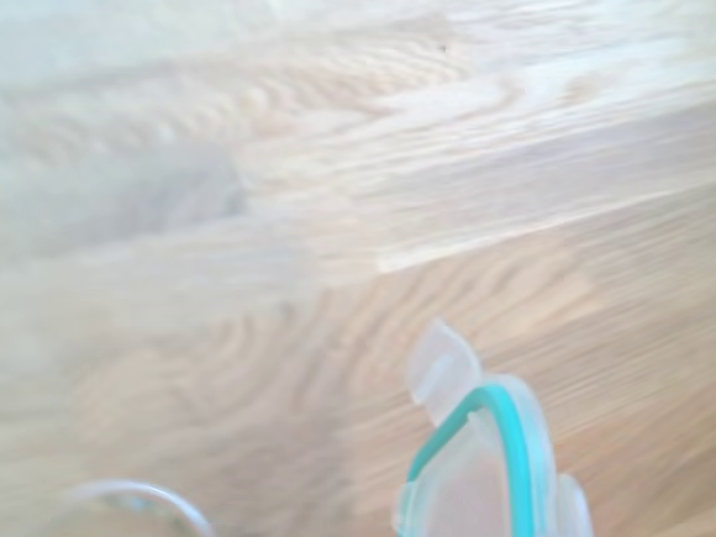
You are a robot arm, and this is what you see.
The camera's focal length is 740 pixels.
- From the camera, how far is the point at (625,247)? (Unit: centimetres) Leave out the unit.
= 38.9
- For this image, is the point at (142,454) less than 20 centimeters away from the camera?
= No
- Determine whether the point at (182,298) is positioned farther from the camera than the point at (158,5).
= No
- Please report the distance between the lens and the point at (553,341). (Unit: centimetres) Leave out the unit.
= 36.1
- Tell me the distance between the point at (625,247) and the point at (143,204). (Unit: centimetres) Leave out the unit.
= 25.0
